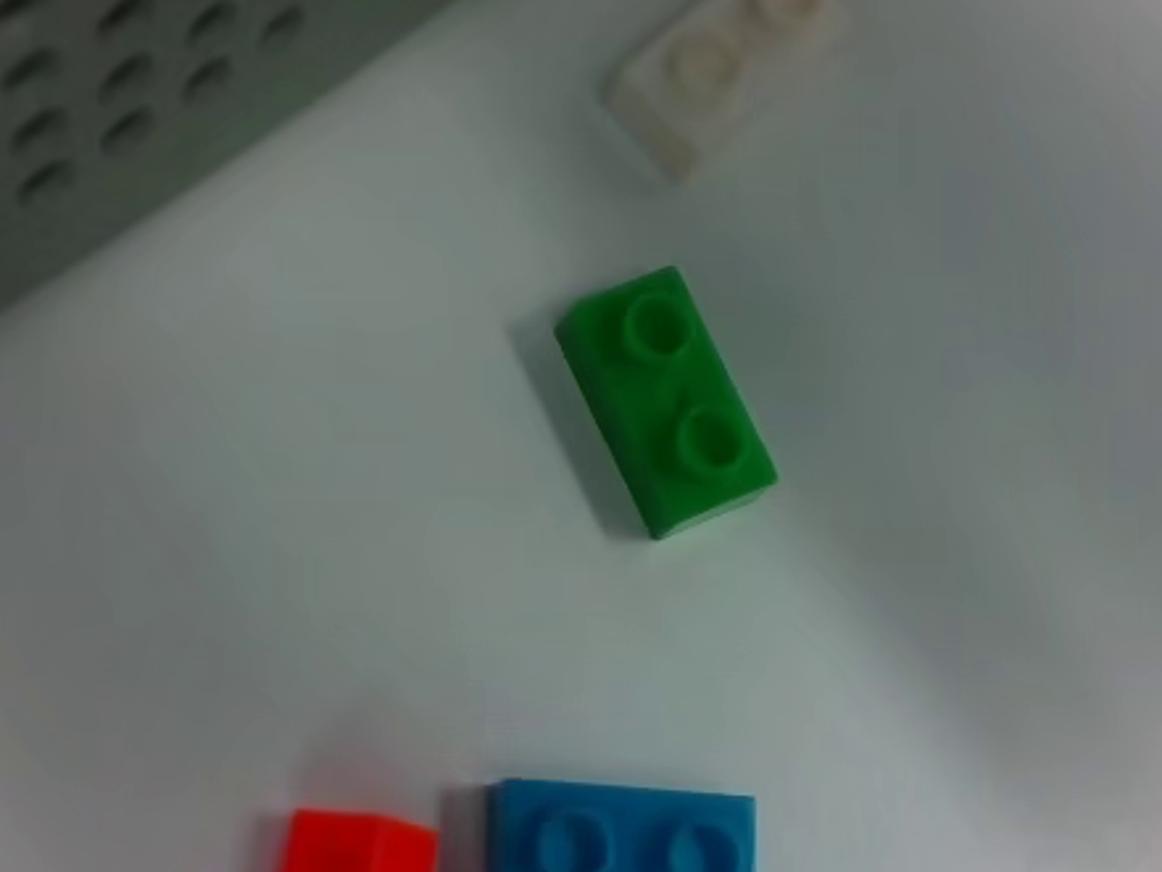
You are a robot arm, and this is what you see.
### Compared with the spot now at the image centre, does the white block near x=760, y=30 slip out of the picture earlier or later when the camera turns left?
Earlier.

### If the picture loses rows of pixels from its bottom, does the small green block near x=636, y=343 outlast the white block near x=760, y=30?
No.

